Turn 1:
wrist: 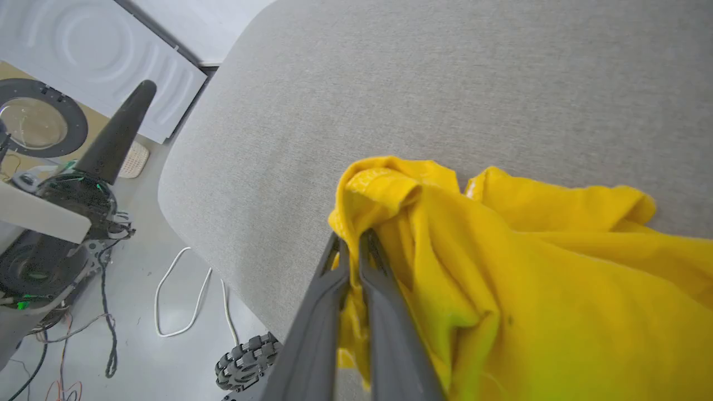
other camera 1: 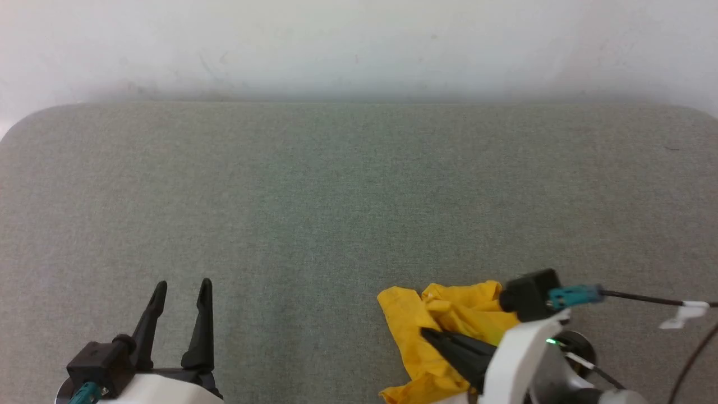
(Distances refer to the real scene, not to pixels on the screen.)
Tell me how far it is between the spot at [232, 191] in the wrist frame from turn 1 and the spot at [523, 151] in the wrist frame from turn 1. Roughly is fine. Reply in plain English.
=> Roughly 12 inches in a straight line.
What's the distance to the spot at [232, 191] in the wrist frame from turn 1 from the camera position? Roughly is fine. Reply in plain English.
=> I'd estimate 13 inches.
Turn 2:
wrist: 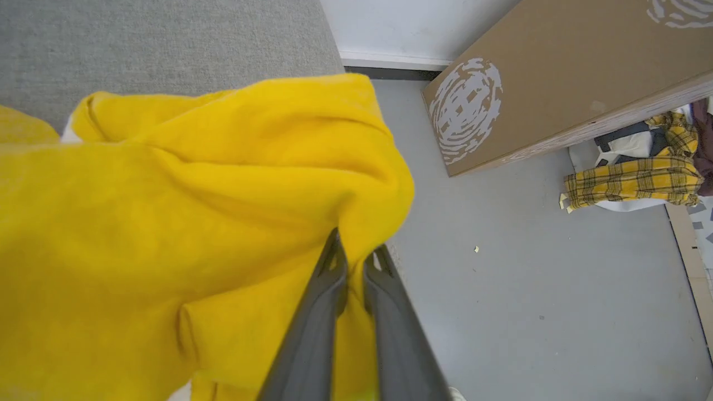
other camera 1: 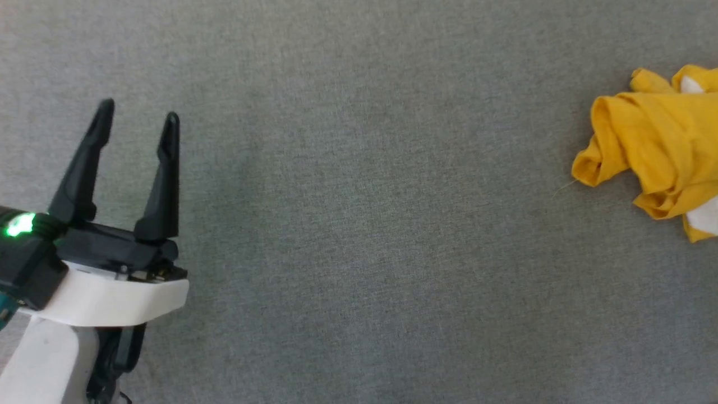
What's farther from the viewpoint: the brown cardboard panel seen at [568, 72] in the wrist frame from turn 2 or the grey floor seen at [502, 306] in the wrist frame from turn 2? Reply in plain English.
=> That would be the grey floor.
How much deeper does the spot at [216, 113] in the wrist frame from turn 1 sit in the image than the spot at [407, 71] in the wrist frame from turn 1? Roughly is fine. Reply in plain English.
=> Just about 7 inches.
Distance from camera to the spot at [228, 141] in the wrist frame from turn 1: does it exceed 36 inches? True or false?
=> False
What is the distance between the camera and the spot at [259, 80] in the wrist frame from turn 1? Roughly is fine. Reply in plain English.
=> It's 15 inches away.
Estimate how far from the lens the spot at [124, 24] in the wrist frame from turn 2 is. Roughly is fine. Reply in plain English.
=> Close to 6 inches.
